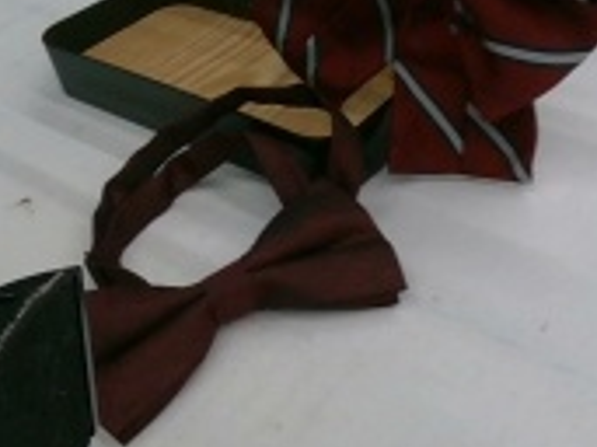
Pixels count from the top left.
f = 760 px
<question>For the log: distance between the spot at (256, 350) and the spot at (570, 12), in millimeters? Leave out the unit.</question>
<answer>159</answer>
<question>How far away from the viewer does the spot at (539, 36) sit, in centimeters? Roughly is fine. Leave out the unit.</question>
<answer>27</answer>
